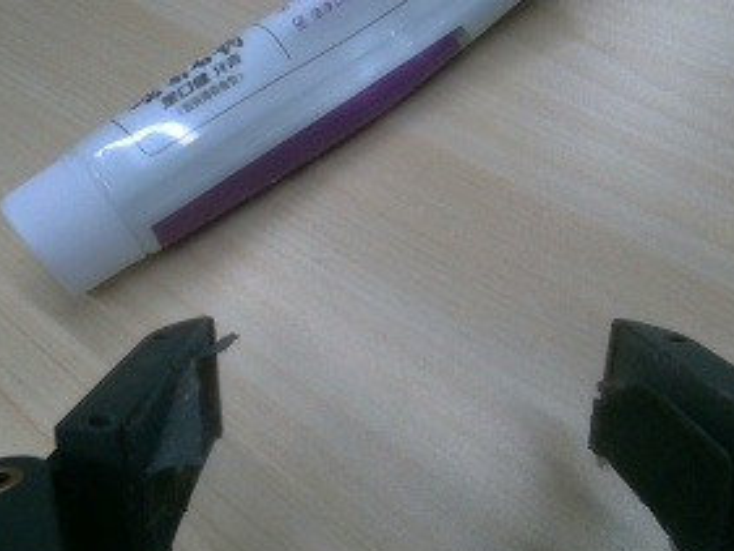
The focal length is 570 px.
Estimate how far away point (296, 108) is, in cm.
14.1
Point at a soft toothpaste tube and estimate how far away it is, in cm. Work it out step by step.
Position in the image: (327, 61)
Edge pixels: (222, 48), (296, 165)
Size in pixels = √((296 − 222)² + (165 − 48)²) = 138 px
Physical size ≈ 3.3 cm
Distance = focal length × physical size ÷ size in pixels = 570 × 3.3 ÷ 138 = 13.6 cm
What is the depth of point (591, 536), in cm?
11.3
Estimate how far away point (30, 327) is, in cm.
14.1
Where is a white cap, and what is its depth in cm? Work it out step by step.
Position in the image: (58, 212)
Edge pixels: (36, 175), (104, 277)
Size in pixels = √((104 − 36)² + (277 − 175)²) = 123 px
Physical size ≈ 2.6 cm
Distance = focal length × physical size ÷ size in pixels = 570 × 2.6 ÷ 123 = 12.0 cm
